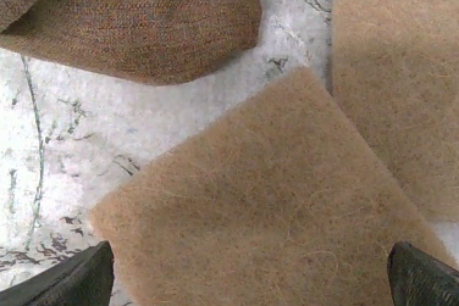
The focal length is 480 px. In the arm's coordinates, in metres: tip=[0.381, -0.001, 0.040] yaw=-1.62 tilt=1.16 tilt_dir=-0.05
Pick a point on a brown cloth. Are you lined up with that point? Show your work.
Brown cloth: pixel (253, 235)
Spot straight below the gripper: (241, 267)
Error right in the picture ≈ 0.003 m
Error up in the picture ≈ 0.011 m
Picture right, in the arm's axes = (cos(yaw), sin(yaw)) = (cos(-1.62), sin(-1.62)) = (-0.049, -0.999)
Picture up, in the arm's axes = (-sin(yaw), cos(yaw)) = (0.999, -0.049)
Move = error right * picture right + error up * picture up = 0.003 * (-0.049, -0.999) + 0.011 * (0.999, -0.049) = (0.011, -0.004) m
Target = tip + move = (0.381, -0.001) + (0.011, -0.004) = (0.392, -0.005) m
Length of the move = sqrt(0.011^2 + (-0.004)^2) = 0.012 m
Lined up (within 0.02 m)? 0.012 < 0.02, so yes
